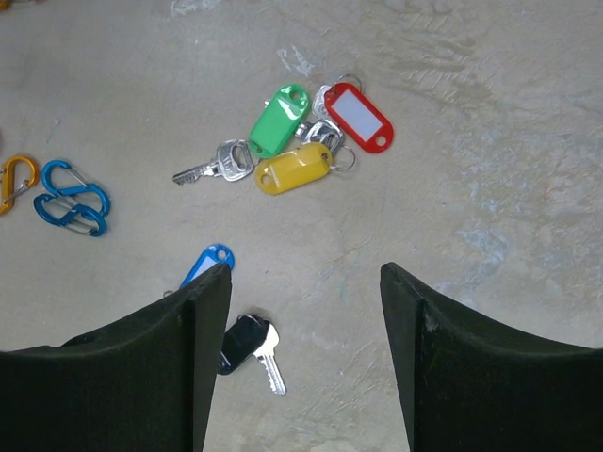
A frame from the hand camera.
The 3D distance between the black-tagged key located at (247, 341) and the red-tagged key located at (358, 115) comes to 155 millimeters.
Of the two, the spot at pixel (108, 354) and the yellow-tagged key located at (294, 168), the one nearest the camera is the spot at pixel (108, 354).
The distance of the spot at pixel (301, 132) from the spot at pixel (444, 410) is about 178 millimeters.
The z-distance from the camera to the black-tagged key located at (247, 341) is 234 millimeters.
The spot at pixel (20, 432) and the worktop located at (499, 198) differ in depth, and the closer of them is the spot at pixel (20, 432).
